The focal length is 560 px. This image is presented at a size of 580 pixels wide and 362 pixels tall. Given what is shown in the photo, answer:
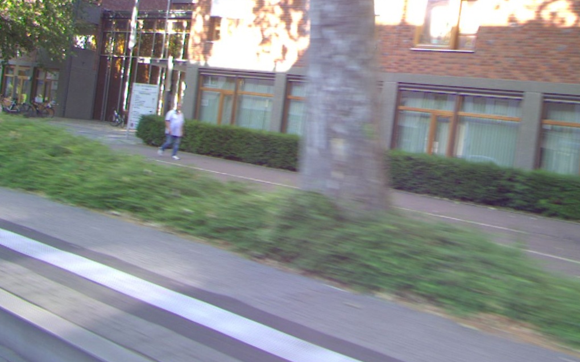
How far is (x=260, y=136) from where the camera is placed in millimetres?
18195

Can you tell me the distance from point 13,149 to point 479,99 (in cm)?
1239

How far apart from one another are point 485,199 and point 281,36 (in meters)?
9.93

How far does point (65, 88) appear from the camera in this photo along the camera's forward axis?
38560 millimetres

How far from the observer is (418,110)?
17054mm

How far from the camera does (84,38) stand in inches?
1596

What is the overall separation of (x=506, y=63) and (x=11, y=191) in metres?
12.7

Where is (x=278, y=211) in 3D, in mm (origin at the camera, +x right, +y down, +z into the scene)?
(-98, 277, 5362)

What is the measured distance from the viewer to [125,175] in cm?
719

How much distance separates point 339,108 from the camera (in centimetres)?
528

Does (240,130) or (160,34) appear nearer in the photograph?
(240,130)

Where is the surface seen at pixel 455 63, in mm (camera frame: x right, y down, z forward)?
(4926, -3340, 16075)

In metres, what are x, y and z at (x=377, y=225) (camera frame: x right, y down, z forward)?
(0.79, 0.38, 5.04)

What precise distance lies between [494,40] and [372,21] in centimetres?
1160

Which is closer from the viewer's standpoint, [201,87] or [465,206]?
[465,206]

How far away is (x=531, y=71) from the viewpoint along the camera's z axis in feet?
48.5

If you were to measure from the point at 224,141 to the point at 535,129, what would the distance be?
9.89 metres

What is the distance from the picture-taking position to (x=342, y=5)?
5219 mm

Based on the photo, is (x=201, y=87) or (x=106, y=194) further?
(x=201, y=87)

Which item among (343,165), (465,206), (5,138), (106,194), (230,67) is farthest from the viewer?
(230,67)

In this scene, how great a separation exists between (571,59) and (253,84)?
457 inches

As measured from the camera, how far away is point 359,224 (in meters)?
5.07

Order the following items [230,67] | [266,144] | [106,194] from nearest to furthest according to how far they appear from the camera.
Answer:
1. [106,194]
2. [266,144]
3. [230,67]
